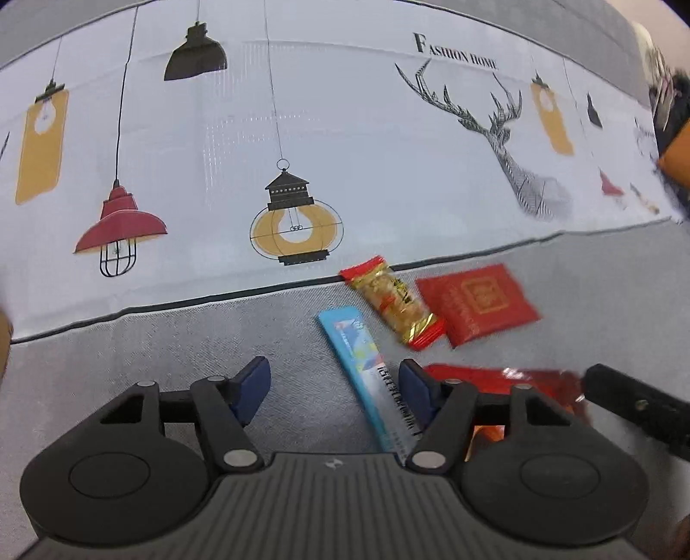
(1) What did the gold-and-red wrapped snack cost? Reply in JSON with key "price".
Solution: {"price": "can't tell from the photo"}
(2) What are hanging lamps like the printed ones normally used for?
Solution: Lighting a room
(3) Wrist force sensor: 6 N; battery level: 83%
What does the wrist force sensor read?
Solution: The wrist force sensor reads 6 N.
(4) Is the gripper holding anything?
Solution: No, its jaws are open and don't appear to be holding anything.
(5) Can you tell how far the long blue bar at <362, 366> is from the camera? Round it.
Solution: 16 centimeters
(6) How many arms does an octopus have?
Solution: Eight arms
